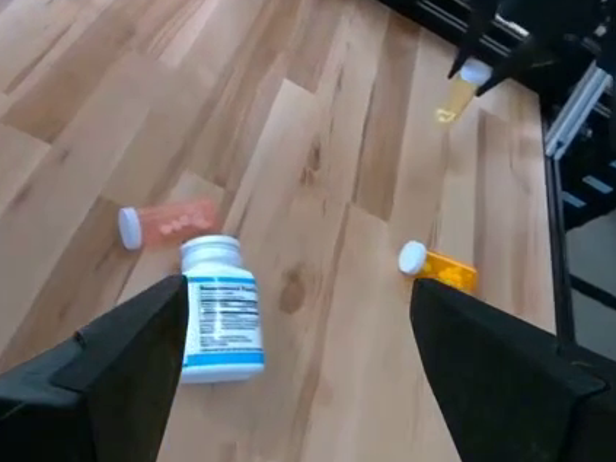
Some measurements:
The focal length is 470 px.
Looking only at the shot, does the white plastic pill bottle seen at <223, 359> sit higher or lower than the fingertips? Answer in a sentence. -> In the shot, the white plastic pill bottle seen at <223, 359> appears lower than the fingertips.
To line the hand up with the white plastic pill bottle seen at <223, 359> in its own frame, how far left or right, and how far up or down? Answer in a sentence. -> The in-plane displacement from the gripper axis to the white plastic pill bottle seen at <223, 359> amounts to 3 cm left and 11 cm down.
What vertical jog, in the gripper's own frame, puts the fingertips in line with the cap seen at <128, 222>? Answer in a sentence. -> In the end effector's frame, the vertical correction needed to align with the cap seen at <128, 222> is 5 cm down.
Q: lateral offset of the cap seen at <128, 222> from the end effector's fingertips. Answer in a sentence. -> Relative to the jaws, the side-to-side position of the cap seen at <128, 222> is 10 cm left.
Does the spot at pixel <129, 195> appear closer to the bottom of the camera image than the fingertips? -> No.
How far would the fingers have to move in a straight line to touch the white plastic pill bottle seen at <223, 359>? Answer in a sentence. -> The white plastic pill bottle seen at <223, 359> lies roughly 17 cm from the fingertips.
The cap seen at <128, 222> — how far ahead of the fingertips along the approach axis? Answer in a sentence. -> The forward offset of the cap seen at <128, 222> from the gripper's fingertips along the approach axis is 18 cm.
